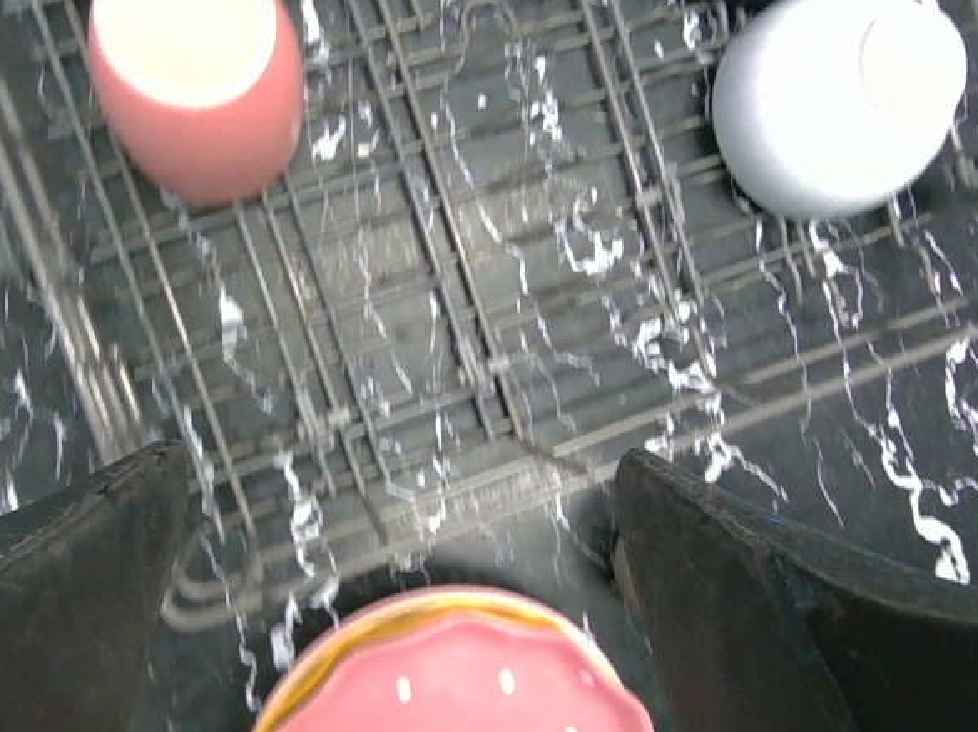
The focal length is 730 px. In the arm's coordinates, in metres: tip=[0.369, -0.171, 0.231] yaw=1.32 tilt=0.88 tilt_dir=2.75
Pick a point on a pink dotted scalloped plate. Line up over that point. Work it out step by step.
Pink dotted scalloped plate: at (478, 692)
Spot straight below the gripper: (332, 403)
Gap right in the image ≈ 0.063 m
Gap up in the image ≈ -0.130 m
Image right, in the arm's axes = (cos(yaw), sin(yaw)) = (cos(1.32), sin(1.32)) = (0.248, 0.969)
Image up, in the arm's axes = (-sin(yaw), cos(yaw)) = (-0.969, 0.248)
Move = gap right * image right + gap up * image up = 0.063 * (0.248, 0.969) + (-0.130) * (-0.969, 0.248) = (0.142, 0.029) m
Target = tip + move = (0.369, -0.171) + (0.142, 0.029) = (0.511, -0.142) m
Distance to move = sqrt(0.142^2 + 0.029^2) = 0.145 m
Lined up before the move (within 0.02 m)? 0.145 >= 0.02, so no
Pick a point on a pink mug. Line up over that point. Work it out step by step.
Pink mug: at (194, 47)
Spot straight below the gripper: (332, 403)
Gap right in the image ≈ -0.053 m
Gap up in the image ≈ 0.122 m
Image right, in the arm's axes = (cos(yaw), sin(yaw)) = (cos(1.32), sin(1.32)) = (0.248, 0.969)
Image up, in the arm's axes = (-sin(yaw), cos(yaw)) = (-0.969, 0.248)
Move = gap right * image right + gap up * image up = -0.053 * (0.248, 0.969) + 0.122 * (-0.969, 0.248) = (-0.131, -0.021) m
Target = tip + move = (0.369, -0.171) + (-0.131, -0.021) = (0.238, -0.192) m
Distance to move = sqrt((-0.131)^2 + (-0.021)^2) = 0.133 m
Lined up before the move (within 0.02 m)? 0.133 >= 0.02, so no
